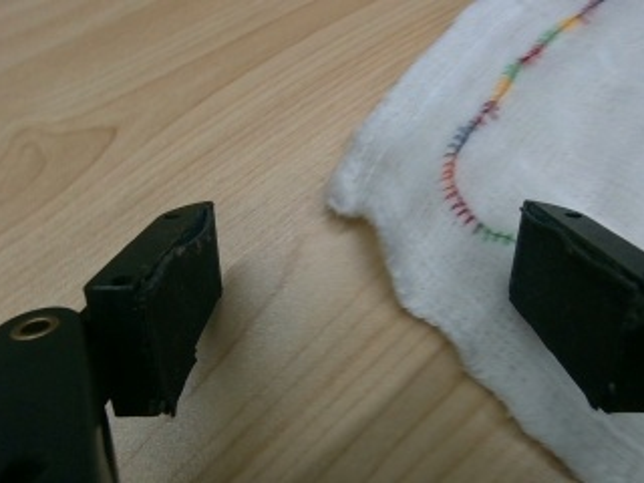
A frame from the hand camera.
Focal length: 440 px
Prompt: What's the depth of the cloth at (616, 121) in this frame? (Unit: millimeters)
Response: 130 millimeters or so.

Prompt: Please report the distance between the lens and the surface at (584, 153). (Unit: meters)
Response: 0.125 meters, roughly.

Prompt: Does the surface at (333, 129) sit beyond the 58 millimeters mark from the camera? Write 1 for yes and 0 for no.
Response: 1

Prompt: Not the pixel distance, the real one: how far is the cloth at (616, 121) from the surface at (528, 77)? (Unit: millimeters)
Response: I'd say 30 millimeters.

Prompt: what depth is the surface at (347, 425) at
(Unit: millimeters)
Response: Estimated at 93 millimeters.

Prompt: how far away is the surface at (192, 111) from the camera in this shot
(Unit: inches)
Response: It's roughly 5.1 inches from the lens.

